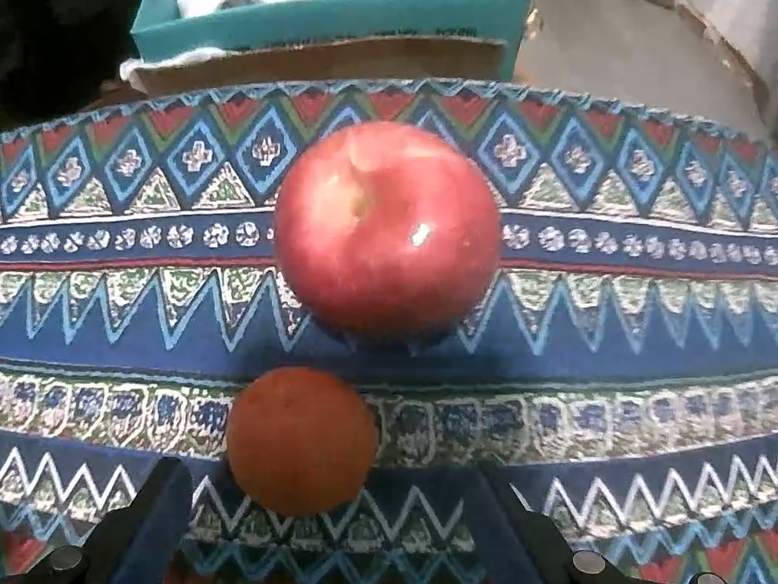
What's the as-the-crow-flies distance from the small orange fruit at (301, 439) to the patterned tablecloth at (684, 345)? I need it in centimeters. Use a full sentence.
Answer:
Measured point to point, the small orange fruit at (301, 439) and the patterned tablecloth at (684, 345) are 16.8 cm apart.
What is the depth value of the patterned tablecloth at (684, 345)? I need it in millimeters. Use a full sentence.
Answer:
The z-distance from the camera to the patterned tablecloth at (684, 345) is 157 mm.
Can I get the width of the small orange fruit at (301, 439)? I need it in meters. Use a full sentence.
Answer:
Side to side, the width of the small orange fruit at (301, 439) is about 0.045 m.
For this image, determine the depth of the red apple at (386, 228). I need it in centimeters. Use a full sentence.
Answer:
The red apple at (386, 228) lies at roughly 12.1 cm from the camera.
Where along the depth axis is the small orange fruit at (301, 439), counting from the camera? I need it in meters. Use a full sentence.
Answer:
The camera is separated from the small orange fruit at (301, 439) by 0.124 m.
